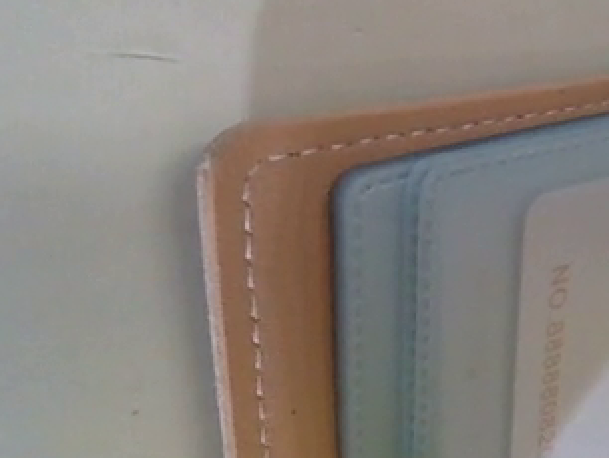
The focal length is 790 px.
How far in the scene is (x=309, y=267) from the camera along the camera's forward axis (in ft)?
0.241

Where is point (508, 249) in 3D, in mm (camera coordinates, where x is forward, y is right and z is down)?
(80, 21, 2)

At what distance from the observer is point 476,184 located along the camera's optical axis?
7.6 centimetres

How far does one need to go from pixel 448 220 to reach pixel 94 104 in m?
0.033

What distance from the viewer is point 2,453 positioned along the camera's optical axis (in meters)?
0.072

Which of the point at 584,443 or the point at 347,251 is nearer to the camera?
the point at 347,251

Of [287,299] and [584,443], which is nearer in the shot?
[287,299]

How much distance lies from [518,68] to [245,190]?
35 millimetres

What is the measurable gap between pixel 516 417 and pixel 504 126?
34mm

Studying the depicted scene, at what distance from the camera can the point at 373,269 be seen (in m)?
0.074

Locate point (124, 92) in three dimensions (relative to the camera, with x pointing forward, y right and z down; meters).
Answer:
(0.067, -0.014, -0.011)

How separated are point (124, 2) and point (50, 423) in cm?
3.7

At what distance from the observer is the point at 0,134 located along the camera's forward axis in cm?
6.4

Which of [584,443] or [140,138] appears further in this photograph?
[584,443]

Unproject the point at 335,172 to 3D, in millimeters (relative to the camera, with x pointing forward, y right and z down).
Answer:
(73, 3, -5)

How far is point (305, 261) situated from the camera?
7.3 centimetres

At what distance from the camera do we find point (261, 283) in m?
0.072

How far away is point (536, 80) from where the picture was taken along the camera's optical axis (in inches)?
3.36

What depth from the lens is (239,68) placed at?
7.1cm

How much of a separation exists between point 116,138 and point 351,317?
1.03 inches
